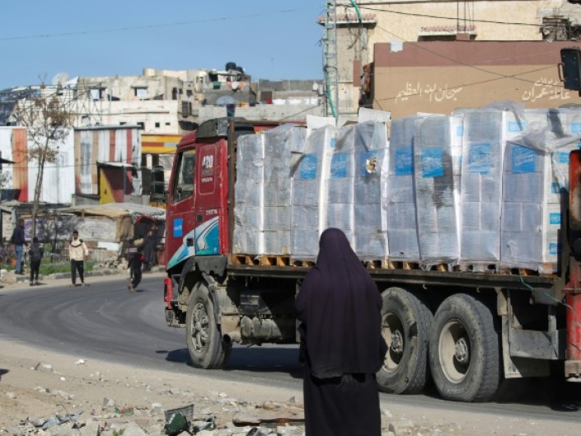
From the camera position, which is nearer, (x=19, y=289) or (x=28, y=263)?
(x=19, y=289)

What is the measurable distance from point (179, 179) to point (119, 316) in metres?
10.00

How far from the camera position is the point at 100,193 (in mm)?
67553

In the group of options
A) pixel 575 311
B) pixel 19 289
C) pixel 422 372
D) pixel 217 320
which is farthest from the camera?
pixel 19 289

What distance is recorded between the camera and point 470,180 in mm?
10996

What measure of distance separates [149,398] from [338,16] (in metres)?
40.1

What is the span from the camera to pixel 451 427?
30.5 ft

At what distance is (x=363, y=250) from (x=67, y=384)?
371 centimetres

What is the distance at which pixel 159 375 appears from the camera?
14065 mm

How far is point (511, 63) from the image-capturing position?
41.3 metres

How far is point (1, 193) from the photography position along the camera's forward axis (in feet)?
204

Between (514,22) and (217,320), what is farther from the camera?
(514,22)

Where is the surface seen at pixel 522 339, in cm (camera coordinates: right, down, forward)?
(225, 118, 1052)

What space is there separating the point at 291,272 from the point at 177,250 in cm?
312

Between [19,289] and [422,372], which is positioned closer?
[422,372]

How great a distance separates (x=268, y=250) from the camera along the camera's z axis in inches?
550

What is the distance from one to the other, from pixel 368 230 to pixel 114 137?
190 feet

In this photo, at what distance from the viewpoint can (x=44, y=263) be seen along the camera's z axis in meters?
47.1

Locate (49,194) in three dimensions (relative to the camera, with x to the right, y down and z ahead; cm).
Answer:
(-1529, -146, 6802)

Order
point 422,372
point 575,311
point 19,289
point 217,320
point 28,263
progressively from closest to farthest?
point 575,311
point 422,372
point 217,320
point 19,289
point 28,263

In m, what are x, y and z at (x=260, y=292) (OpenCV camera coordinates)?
(-0.41, 1.00, 14.51)

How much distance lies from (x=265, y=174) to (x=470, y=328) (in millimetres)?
4019

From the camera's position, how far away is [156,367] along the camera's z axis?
50.5 feet
